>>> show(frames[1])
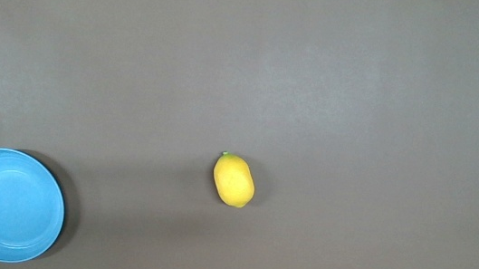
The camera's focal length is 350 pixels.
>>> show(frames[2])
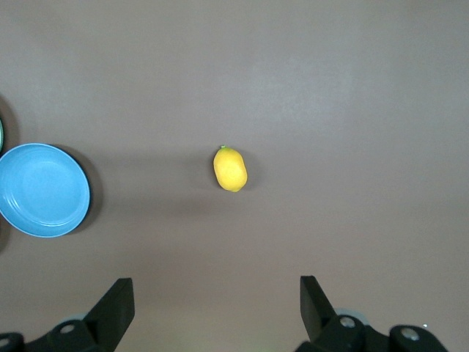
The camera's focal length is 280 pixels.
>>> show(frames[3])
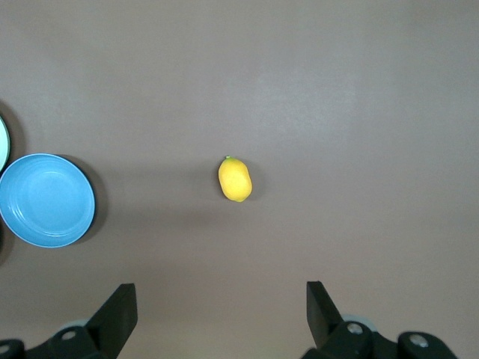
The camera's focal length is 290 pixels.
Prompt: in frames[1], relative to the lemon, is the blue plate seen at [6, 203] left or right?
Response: Left

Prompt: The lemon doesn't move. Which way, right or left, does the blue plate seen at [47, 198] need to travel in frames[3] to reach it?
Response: Right

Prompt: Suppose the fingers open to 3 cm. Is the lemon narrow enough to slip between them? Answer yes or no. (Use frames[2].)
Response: No

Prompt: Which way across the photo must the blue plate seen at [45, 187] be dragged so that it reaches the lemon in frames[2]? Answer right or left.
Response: Right

